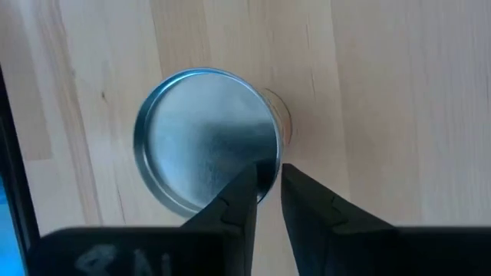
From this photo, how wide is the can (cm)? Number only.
7.3
